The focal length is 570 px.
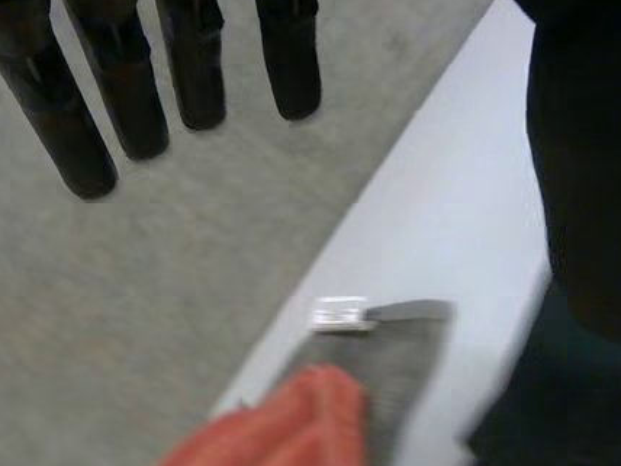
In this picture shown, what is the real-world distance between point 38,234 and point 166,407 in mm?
250

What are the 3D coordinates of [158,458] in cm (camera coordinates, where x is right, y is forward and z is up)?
(-18.5, 67.0, -27.5)

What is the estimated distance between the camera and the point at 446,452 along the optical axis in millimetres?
309

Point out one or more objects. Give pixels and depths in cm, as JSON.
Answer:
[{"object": "white tag", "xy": [340, 311], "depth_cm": 40.5}]

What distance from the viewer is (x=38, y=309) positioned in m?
0.623

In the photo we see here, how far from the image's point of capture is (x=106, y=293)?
646 millimetres

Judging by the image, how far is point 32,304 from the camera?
621 millimetres

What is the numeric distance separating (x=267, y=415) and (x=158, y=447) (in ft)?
1.236

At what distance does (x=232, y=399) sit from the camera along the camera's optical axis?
0.659 meters

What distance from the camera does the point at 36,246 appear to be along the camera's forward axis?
62.1 centimetres

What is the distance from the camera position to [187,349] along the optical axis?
0.678 m

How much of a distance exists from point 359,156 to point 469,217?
30.2 cm

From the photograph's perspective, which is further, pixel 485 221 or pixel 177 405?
pixel 177 405

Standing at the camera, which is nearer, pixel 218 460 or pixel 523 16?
pixel 218 460

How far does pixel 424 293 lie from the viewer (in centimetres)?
43.7

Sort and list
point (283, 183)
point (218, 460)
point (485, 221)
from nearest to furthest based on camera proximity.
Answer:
1. point (218, 460)
2. point (485, 221)
3. point (283, 183)

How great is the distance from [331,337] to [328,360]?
0.017 m

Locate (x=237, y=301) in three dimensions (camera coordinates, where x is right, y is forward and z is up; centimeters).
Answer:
(-9.0, 69.5, -8.4)
